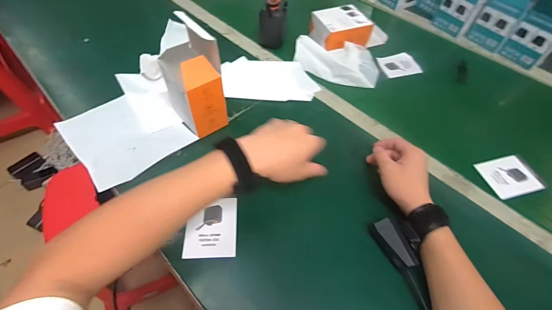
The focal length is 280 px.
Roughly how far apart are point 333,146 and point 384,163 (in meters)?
0.098

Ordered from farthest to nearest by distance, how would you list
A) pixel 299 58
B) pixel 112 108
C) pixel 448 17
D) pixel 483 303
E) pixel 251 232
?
pixel 448 17 > pixel 299 58 > pixel 112 108 > pixel 251 232 > pixel 483 303

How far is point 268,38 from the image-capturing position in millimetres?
671

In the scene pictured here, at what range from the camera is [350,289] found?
383 millimetres

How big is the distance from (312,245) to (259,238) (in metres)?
0.084

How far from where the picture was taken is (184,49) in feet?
1.553

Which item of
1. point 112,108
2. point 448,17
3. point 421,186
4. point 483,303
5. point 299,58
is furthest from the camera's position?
point 448,17

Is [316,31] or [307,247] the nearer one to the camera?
[307,247]

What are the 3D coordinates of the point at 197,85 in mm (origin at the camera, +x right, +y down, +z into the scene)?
(-119, -105, 425)

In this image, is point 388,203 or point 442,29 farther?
point 442,29

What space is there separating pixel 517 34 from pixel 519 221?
0.507 meters

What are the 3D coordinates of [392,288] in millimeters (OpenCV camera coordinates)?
(151, 173, 364)

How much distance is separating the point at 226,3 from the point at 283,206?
910mm

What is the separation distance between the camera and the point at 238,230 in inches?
17.62

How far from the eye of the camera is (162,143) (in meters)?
0.502

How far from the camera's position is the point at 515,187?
48.1cm

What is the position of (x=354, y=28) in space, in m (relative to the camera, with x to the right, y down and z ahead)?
(0.187, -0.300, 0.667)

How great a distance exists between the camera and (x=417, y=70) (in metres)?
0.680

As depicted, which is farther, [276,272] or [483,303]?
[276,272]

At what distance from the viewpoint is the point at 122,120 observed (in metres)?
0.523

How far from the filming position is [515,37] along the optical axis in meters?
0.686

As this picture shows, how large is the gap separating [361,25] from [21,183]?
154.6 centimetres

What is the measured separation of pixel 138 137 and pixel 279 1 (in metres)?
0.440
